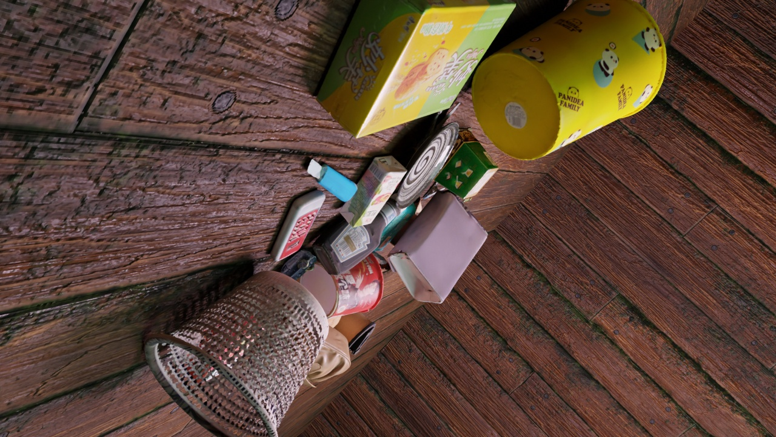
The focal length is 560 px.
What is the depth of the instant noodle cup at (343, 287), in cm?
102.9
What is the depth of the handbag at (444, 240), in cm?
113.7
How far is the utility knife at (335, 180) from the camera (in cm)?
78.8
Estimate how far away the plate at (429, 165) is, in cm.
96.9
